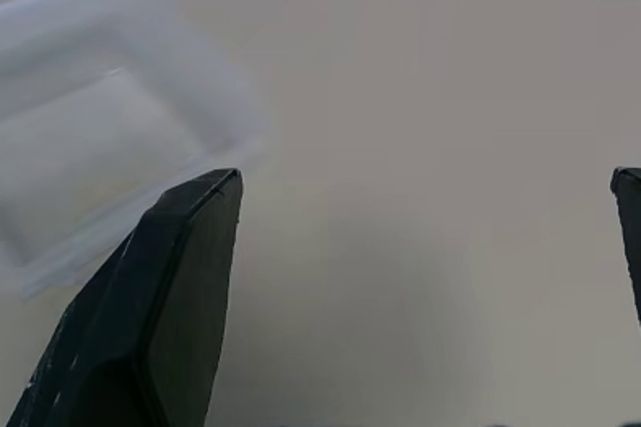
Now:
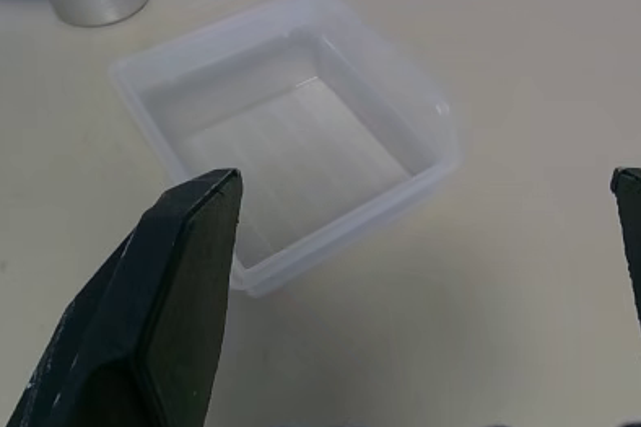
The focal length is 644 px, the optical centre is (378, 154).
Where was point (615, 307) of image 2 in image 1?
[413, 270]
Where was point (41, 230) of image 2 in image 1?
out of view
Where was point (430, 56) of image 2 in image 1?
[237, 43]
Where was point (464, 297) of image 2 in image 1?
[264, 274]
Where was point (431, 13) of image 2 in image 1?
[241, 2]
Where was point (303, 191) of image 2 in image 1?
[96, 182]
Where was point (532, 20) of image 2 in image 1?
[341, 7]
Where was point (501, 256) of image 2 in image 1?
[303, 231]
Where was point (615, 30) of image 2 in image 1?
[420, 14]
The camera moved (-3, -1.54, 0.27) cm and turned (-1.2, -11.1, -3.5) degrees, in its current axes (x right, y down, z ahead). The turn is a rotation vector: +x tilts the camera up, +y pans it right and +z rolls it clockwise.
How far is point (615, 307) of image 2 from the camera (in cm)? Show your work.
Match in image 1: (413, 270)
Lens distortion: small
Corrected for the turn = (413, 270) rotated by (1.2, 11.1, 3.5) degrees = (534, 265)
Shift in x = 534 - 615 = -81 px
Pixels from centre = 534 - 378 = 156 px
Depth = (focal length * move right - pixels from centre * move ahead) / shift = (644 * (-3) - 156 * 0.27) / (-81) = (-1932 - 42.12) / (-81) = -1974.12 / (-81) = 24.4 cm
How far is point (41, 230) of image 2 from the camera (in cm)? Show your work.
Match in image 1: out of view, so can't triangulate
Depth by eye: about 25.9 cm
